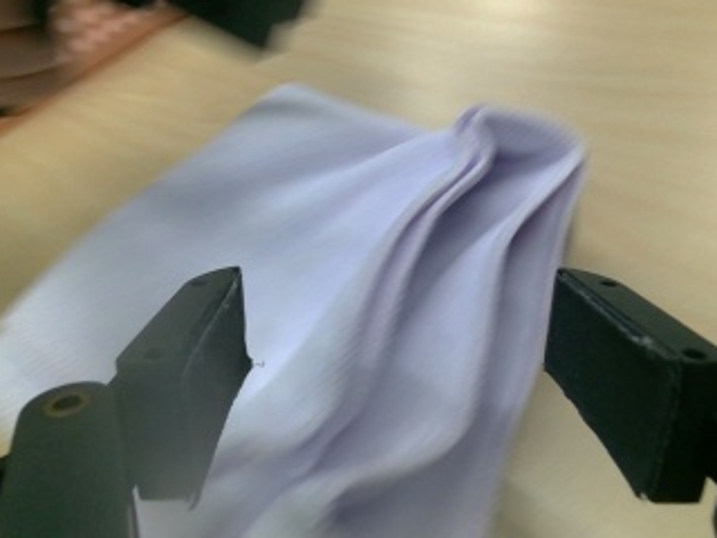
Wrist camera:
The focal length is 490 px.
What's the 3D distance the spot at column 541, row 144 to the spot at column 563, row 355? 16 centimeters
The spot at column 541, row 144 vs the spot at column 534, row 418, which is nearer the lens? The spot at column 534, row 418
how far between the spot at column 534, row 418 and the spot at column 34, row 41 22 centimeters
